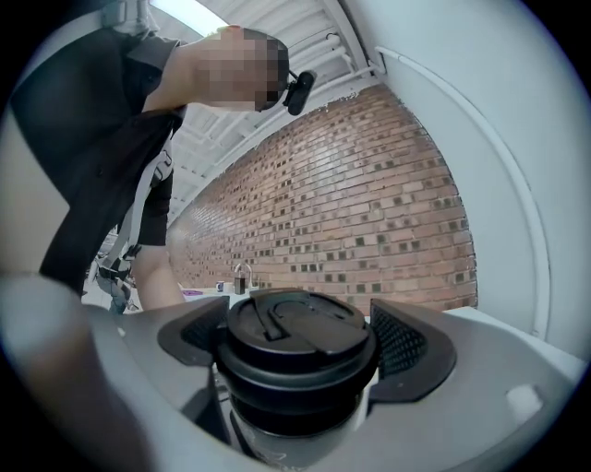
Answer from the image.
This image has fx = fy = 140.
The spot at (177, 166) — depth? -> Approximately 214 centimetres.
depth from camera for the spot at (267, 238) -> Approximately 106 centimetres.
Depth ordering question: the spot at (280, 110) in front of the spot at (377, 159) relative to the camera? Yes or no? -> No.
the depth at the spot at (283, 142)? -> Approximately 123 centimetres.
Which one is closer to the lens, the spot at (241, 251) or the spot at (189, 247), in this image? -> The spot at (241, 251).
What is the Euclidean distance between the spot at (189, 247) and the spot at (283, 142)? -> Approximately 233 centimetres.
